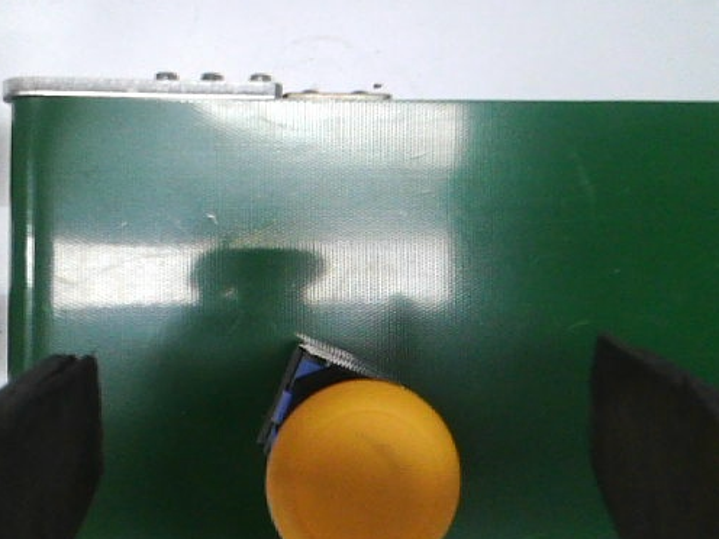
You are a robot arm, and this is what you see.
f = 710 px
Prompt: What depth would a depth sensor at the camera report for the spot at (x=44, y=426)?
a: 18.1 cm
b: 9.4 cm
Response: b

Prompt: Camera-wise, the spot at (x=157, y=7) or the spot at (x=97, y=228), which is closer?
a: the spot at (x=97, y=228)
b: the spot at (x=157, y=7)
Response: a

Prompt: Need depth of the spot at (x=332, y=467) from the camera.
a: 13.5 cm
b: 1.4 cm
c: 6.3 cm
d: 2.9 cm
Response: a

